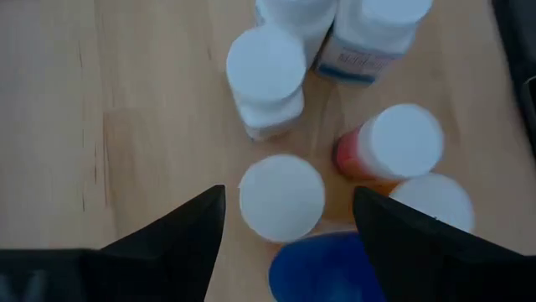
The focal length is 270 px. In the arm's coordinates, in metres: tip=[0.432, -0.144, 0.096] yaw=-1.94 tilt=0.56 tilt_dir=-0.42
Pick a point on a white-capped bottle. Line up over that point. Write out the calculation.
White-capped bottle: at (282, 199)
Going straight down, the gripper lands at: (287, 203)
Gap right in the picture ≈ -0.003 m
Gap up in the picture ≈ 0.002 m
Picture right, in the arm's axes = (cos(yaw), sin(yaw)) = (cos(-1.94), sin(-1.94)) = (-0.361, -0.933)
Picture up, in the arm's axes = (-sin(yaw), cos(yaw)) = (0.933, -0.361)
Move = gap right * picture right + gap up * picture up = -0.003 * (-0.361, -0.933) + 0.002 * (0.933, -0.361) = (0.003, 0.002) m
New position = tip + move = (0.432, -0.144) + (0.003, 0.002) = (0.435, -0.142) m
Length of the move = sqrt(0.003^2 + 0.002^2) = 0.004 m
Lined up before the move (within 0.02 m)? 0.004 < 0.02, so yes
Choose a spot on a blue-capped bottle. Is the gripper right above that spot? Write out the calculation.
Blue-capped bottle: at (327, 268)
Going straight down, the gripper lands at: (287, 203)
Gap right in the picture ≈ 0.017 m
Gap up in the picture ≈ -0.029 m
Picture right, in the arm's axes = (cos(yaw), sin(yaw)) = (cos(-1.94), sin(-1.94)) = (-0.361, -0.933)
Picture up, in the arm's axes = (-sin(yaw), cos(yaw)) = (0.933, -0.361)
Move = gap right * picture right + gap up * picture up = 0.017 * (-0.361, -0.933) + (-0.029) * (0.933, -0.361) = (-0.033, -0.005) m
New position = tip + move = (0.432, -0.144) + (-0.033, -0.005) = (0.399, -0.149) m
Length of the move = sqrt((-0.033)^2 + (-0.005)^2) = 0.033 m
Lined up (within 0.02 m)? 0.033 >= 0.02, so no
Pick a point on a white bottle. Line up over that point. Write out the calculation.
White bottle: at (266, 77)
Going straight down, the gripper lands at: (287, 203)
Gap right in the picture ≈ -0.011 m
Gap up in the picture ≈ 0.059 m
Picture right, in the arm's axes = (cos(yaw), sin(yaw)) = (cos(-1.94), sin(-1.94)) = (-0.361, -0.933)
Picture up, in the arm's axes = (-sin(yaw), cos(yaw)) = (0.933, -0.361)
Move = gap right * picture right + gap up * picture up = -0.011 * (-0.361, -0.933) + 0.059 * (0.933, -0.361) = (0.059, -0.011) m
New position = tip + move = (0.432, -0.144) + (0.059, -0.011) = (0.491, -0.155) m
Length of the move = sqrt(0.059^2 + (-0.011)^2) = 0.060 m
Lined up before the move (within 0.02 m)? 0.060 >= 0.02, so no
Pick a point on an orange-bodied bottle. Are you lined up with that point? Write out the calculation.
Orange-bodied bottle: at (389, 145)
Going straight down, the gripper lands at: (287, 203)
Gap right in the picture ≈ 0.051 m
Gap up in the picture ≈ 0.028 m
Picture right, in the arm's axes = (cos(yaw), sin(yaw)) = (cos(-1.94), sin(-1.94)) = (-0.361, -0.933)
Picture up, in the arm's axes = (-sin(yaw), cos(yaw)) = (0.933, -0.361)
Move = gap right * picture right + gap up * picture up = 0.051 * (-0.361, -0.933) + 0.028 * (0.933, -0.361) = (0.008, -0.058) m
New position = tip + move = (0.432, -0.144) + (0.008, -0.058) = (0.440, -0.202) m
Length of the move = sqrt(0.008^2 + (-0.058)^2) = 0.059 m
Lined up (within 0.02 m)? 0.059 >= 0.02, so no
